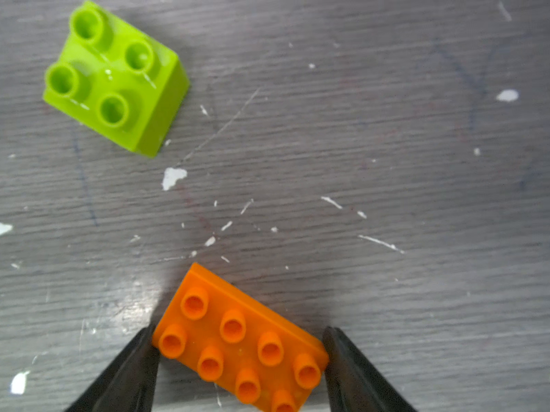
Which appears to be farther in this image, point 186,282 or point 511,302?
point 511,302

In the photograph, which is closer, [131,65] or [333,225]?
[131,65]

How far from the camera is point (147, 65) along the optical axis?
0.199ft

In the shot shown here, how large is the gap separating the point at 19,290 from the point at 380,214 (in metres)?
0.148

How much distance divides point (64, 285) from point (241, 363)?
0.249 feet

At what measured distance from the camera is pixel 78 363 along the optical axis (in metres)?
0.086

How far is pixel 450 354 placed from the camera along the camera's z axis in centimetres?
10.7

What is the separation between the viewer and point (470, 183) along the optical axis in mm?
101

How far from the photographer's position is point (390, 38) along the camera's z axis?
9.2 centimetres

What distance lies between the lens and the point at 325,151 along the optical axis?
9.2cm

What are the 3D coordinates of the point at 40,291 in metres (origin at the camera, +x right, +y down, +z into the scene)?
(-0.095, 0.032, 0.082)

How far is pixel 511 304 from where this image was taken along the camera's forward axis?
108 millimetres

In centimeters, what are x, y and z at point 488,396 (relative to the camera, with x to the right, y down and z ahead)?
(9.1, 7.7, 11.1)

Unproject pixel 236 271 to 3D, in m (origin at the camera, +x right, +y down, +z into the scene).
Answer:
(-0.016, 0.025, 0.092)

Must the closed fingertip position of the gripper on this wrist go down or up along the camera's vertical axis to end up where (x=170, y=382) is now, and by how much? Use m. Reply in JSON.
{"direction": "down", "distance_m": 0.018}

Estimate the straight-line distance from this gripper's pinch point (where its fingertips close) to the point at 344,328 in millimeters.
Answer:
40

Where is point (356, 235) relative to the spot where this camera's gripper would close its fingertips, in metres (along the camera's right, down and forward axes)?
(0.043, -0.040, 0.003)

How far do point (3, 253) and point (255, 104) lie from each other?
11.3 centimetres

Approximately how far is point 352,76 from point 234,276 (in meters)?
0.085

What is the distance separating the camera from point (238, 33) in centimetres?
8.4

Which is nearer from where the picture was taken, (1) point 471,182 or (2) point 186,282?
(2) point 186,282

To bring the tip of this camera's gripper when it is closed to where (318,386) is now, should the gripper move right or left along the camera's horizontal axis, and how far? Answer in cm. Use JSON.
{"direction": "right", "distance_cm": 2.9}

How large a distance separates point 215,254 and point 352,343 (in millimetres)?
58

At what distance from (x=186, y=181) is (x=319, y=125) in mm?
55

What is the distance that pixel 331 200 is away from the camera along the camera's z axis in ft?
0.310

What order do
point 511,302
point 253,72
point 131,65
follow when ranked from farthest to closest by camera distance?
1. point 511,302
2. point 253,72
3. point 131,65

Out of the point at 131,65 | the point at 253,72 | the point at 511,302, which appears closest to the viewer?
the point at 131,65
